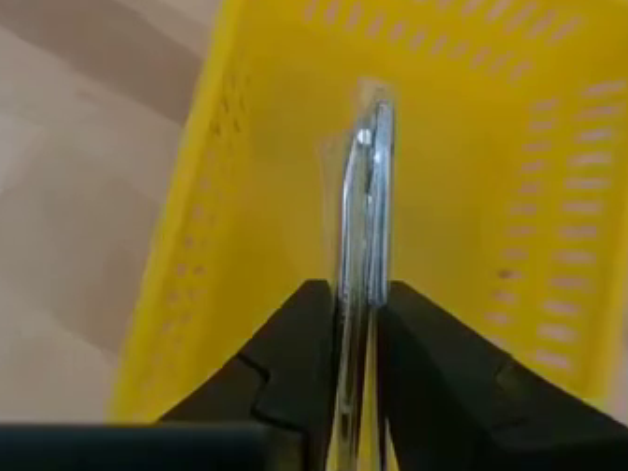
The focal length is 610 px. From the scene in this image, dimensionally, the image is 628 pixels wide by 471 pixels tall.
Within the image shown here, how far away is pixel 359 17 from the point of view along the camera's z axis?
180mm

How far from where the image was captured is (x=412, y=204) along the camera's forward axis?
19.8 cm

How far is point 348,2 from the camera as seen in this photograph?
0.573 feet

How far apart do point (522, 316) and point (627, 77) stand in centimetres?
7.2

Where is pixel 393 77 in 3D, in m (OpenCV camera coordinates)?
(0.026, -0.052, 0.197)

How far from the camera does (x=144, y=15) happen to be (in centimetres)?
19.0

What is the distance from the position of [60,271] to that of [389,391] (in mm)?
128

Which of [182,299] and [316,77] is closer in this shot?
[182,299]

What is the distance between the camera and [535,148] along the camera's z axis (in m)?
0.193

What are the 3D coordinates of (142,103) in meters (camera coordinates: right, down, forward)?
(-0.054, -0.042, 0.189)

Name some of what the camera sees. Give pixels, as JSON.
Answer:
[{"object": "open yellow bin", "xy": [217, 197]}]

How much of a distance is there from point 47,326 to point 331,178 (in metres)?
0.098

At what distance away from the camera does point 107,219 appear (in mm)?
187

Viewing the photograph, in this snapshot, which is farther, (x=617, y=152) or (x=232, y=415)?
(x=617, y=152)

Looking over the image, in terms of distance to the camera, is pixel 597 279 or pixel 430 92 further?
pixel 430 92

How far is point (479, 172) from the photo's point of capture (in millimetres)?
202

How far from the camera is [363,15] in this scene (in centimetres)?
17.9

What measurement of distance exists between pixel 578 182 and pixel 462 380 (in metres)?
0.120
